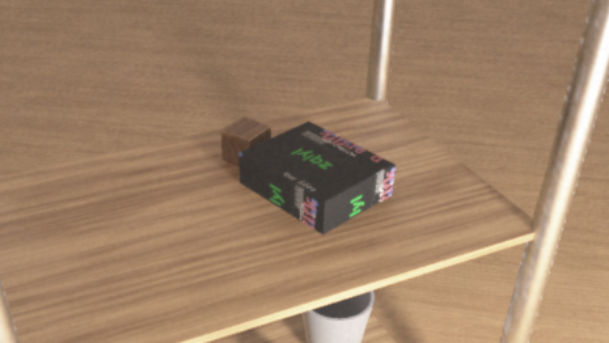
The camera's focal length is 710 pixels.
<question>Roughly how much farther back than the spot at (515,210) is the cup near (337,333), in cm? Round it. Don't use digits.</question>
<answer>sixteen centimetres</answer>
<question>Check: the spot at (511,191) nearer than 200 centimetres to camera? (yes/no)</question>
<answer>yes</answer>
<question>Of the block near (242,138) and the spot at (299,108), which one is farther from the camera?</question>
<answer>the spot at (299,108)</answer>
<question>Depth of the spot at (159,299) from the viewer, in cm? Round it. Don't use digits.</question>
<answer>forty-four centimetres</answer>
